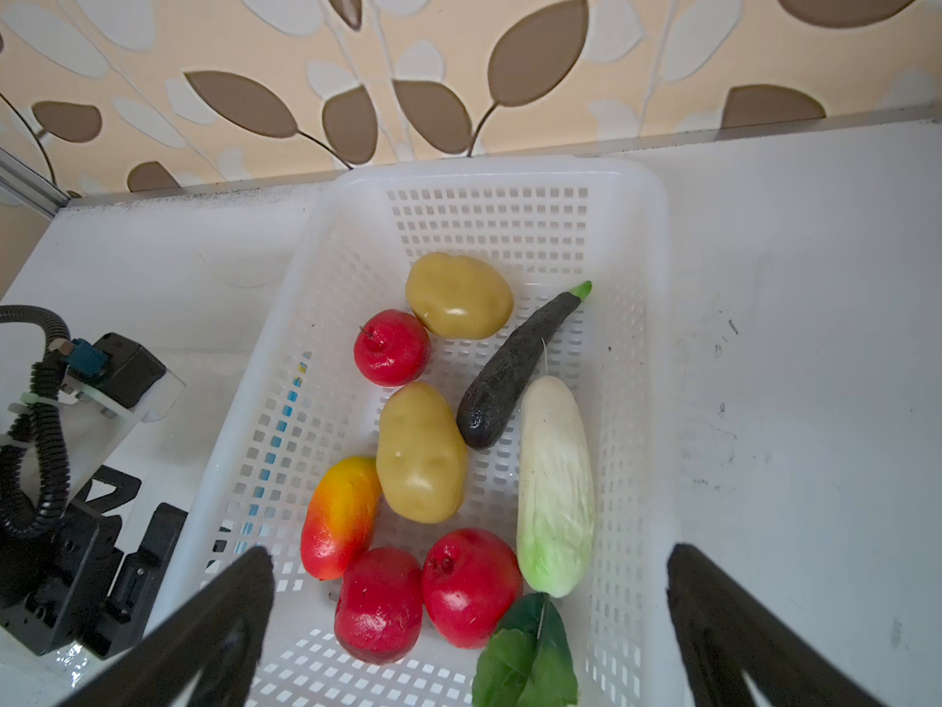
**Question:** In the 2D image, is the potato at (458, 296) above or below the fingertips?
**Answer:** Above

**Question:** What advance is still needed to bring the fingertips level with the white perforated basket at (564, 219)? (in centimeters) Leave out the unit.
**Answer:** 26.1

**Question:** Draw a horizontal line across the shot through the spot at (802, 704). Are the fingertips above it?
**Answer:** Yes

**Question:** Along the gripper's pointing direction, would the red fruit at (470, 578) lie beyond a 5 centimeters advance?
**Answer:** Yes

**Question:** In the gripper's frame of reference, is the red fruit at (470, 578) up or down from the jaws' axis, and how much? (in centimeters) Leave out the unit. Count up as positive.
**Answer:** -13.2

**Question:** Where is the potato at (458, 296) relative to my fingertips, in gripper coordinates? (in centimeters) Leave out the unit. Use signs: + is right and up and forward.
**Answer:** (-0.6, -2.4, 23.9)

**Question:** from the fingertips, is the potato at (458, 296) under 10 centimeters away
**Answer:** No

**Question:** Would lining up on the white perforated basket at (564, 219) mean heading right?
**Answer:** Yes

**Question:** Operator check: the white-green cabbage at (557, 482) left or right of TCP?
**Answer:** right

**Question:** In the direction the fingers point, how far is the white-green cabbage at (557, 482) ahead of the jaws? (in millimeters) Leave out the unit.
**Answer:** 117

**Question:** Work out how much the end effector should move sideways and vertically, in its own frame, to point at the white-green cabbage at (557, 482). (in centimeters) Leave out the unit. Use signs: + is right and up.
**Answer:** (5.4, -9.1)

